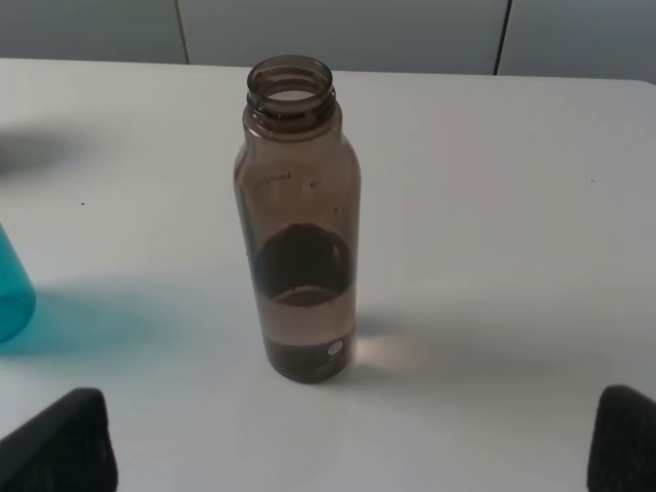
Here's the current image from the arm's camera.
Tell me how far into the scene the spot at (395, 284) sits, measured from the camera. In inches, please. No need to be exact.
18 in

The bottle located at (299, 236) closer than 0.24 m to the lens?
nope

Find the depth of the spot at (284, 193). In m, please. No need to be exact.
0.29 m

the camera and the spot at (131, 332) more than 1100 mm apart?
nope

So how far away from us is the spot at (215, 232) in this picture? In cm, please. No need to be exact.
50 cm

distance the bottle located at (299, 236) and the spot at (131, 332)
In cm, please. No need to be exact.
19 cm

